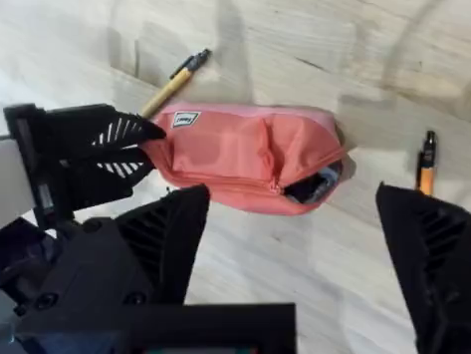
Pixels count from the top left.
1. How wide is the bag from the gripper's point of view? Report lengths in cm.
Roughly 10.6 cm
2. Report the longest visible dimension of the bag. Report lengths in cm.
Roughly 18.8 cm
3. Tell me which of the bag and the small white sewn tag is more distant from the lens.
The small white sewn tag
